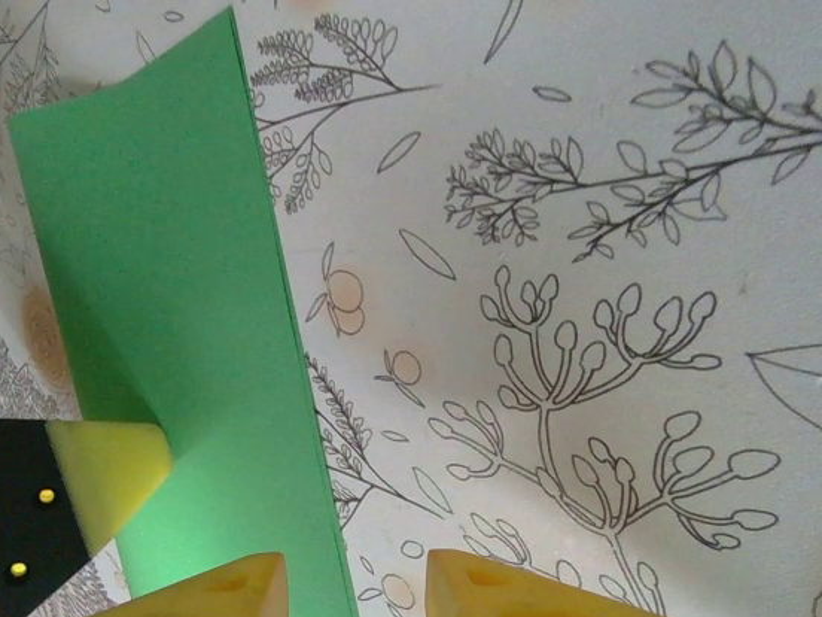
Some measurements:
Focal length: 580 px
What lateral offset separates the paper located at (167, 269) from the gripper's fingertips?
5.0 cm left.
Based on the hand-eye camera, up or down to aim at the paper located at (167, 269)?
Up.
What's the distance to the paper located at (167, 269) from the camera position?
Approx. 15.9 cm.
